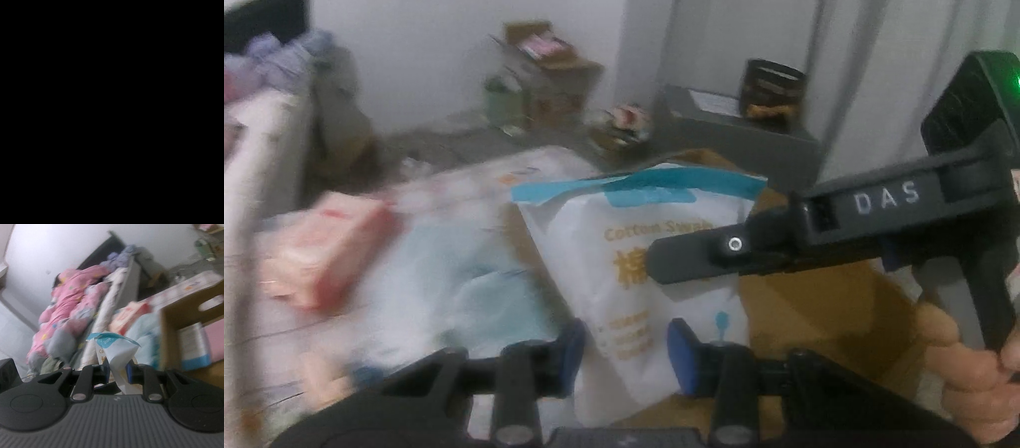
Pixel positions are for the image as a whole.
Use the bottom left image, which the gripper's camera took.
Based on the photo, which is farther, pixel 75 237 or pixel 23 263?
pixel 23 263

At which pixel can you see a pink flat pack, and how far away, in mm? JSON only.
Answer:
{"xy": [222, 336], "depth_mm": 222}

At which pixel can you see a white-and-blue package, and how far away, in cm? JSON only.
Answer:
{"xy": [194, 348], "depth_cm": 28.2}

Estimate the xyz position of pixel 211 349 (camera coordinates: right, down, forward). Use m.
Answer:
(0.229, 0.035, 0.232)

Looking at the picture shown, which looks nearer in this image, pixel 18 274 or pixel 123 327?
pixel 123 327

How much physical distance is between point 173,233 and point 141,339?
5.882 ft

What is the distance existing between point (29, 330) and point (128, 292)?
275.4 centimetres

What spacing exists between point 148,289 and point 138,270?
36.6 centimetres

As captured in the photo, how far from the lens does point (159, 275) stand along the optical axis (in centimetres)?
136.6

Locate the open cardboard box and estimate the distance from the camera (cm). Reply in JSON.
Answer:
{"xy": [193, 313], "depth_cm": 29.2}

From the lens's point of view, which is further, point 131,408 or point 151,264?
point 151,264

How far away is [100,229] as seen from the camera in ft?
4.62

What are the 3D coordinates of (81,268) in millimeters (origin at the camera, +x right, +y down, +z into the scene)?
(-524, -1142, 1937)

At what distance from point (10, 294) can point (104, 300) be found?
3.96 m

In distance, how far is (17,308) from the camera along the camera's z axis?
3.14 meters

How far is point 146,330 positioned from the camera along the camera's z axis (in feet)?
1.12

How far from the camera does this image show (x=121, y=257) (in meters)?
1.41

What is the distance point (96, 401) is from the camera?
5.6 cm

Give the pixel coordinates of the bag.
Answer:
(115, 350)

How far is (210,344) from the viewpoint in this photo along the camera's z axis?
9.38 inches

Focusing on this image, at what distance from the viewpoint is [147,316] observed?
1.266 ft
